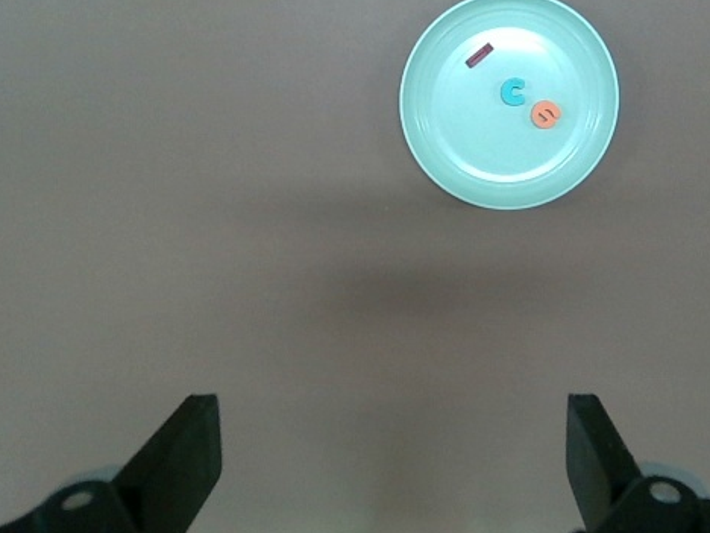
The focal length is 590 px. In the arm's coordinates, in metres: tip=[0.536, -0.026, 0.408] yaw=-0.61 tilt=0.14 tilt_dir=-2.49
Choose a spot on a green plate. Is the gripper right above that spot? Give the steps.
Green plate: pixel (436, 141)
Spot straight below the gripper: (439, 156)
Offset right in the image ≈ -0.002 m
Offset up in the image ≈ 0.013 m
Image right, in the arm's axes = (cos(yaw), sin(yaw)) = (cos(-0.61), sin(-0.61)) = (0.820, -0.573)
Image up, in the arm's axes = (-sin(yaw), cos(yaw)) = (0.573, 0.820)
Move = offset right · image right + offset up · image up = -0.002 · (0.820, -0.573) + 0.013 · (0.573, 0.820) = (0.006, 0.012) m
Goal = tip + move = (0.536, -0.026) + (0.006, 0.012) = (0.542, -0.014) m
Distance to move = √(0.006² + 0.012²) = 0.013 m
Lined up (within 0.02 m)? 0.013 < 0.02, so yes
